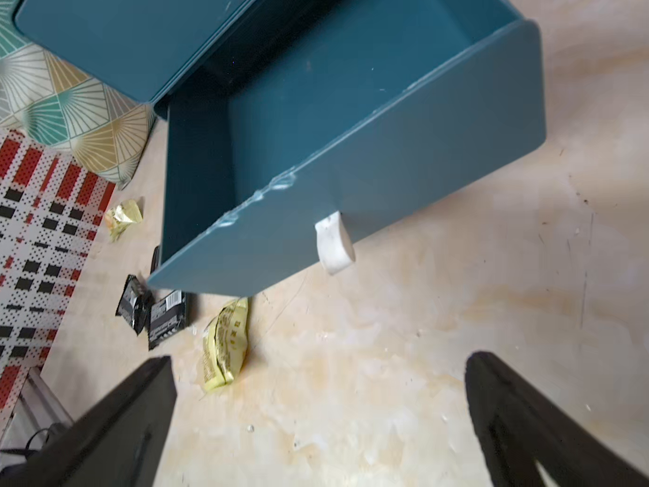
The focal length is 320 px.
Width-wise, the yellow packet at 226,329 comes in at 1.5 in.
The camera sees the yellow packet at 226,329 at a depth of 11.2 in.
